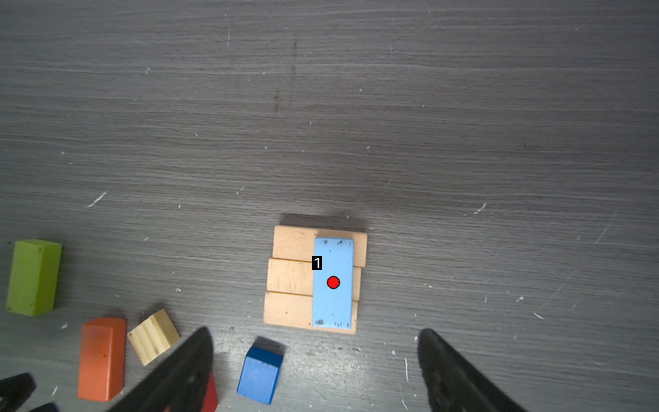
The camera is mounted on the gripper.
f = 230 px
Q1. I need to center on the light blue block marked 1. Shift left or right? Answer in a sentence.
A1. Relative to the gripper, the light blue block marked 1 is on the right.

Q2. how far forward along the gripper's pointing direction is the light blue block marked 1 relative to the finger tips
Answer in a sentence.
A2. Counting only the direction the gripper points, the light blue block marked 1 is ahead of the jaw tips by 6 cm.

